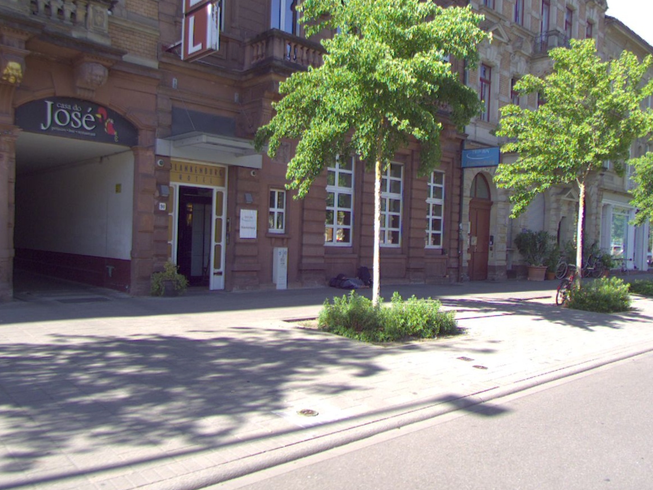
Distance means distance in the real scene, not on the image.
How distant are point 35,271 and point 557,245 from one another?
1957cm

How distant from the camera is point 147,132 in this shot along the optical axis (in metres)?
11.6

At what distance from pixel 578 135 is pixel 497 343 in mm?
7561

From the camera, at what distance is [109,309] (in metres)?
9.30

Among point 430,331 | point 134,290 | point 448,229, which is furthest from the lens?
point 448,229

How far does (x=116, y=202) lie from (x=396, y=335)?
7.27 m

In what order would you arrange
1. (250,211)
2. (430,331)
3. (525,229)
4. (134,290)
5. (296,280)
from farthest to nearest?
(525,229), (296,280), (250,211), (134,290), (430,331)

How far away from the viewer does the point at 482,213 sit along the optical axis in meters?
21.6

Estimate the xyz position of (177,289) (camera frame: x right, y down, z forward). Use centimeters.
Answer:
(-335, 95, 1237)

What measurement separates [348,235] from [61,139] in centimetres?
854

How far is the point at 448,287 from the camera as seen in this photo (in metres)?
16.4

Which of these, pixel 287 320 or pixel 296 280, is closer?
pixel 287 320

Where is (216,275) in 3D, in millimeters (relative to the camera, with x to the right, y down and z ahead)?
(-2665, 707, 13321)

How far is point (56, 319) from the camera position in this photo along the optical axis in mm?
8114

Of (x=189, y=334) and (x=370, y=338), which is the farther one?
(x=370, y=338)

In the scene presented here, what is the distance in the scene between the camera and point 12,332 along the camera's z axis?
701cm

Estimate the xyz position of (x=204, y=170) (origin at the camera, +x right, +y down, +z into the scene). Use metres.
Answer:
(-2.87, -1.69, 12.99)

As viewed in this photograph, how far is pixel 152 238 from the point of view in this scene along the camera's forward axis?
11.7 m

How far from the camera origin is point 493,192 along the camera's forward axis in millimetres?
22037

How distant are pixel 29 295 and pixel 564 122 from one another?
13316 millimetres

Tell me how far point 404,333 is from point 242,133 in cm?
657

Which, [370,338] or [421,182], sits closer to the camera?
[370,338]

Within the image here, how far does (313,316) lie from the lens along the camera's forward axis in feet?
33.6
